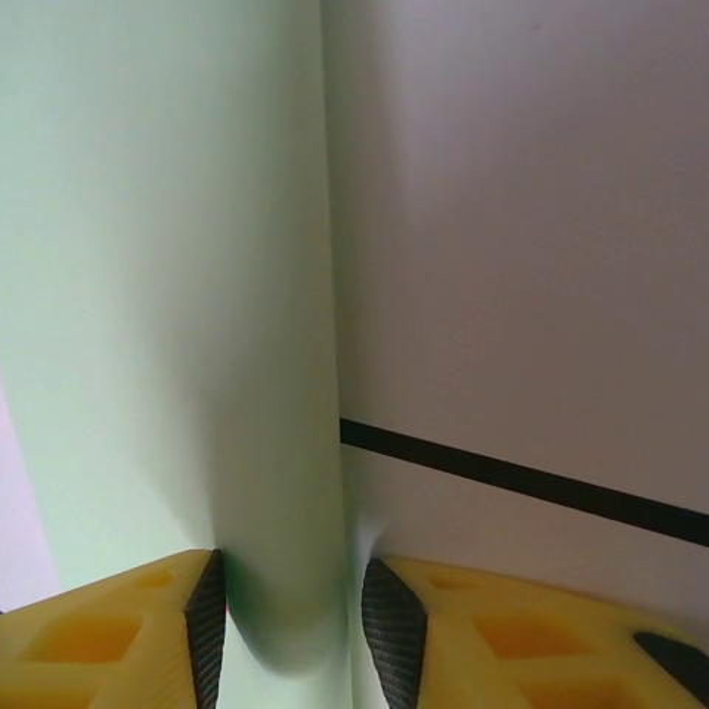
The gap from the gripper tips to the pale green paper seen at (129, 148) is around 0.069 m.
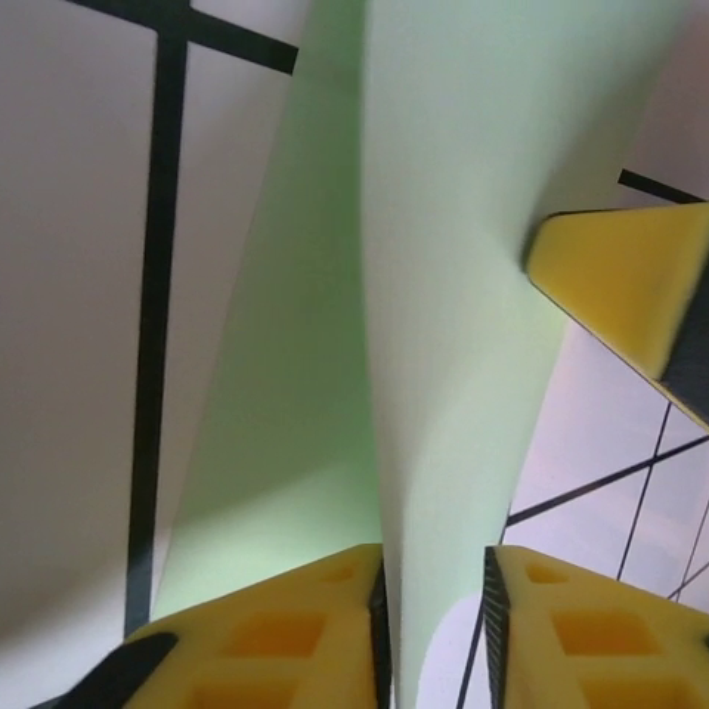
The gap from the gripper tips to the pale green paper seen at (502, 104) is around 0.089 m.
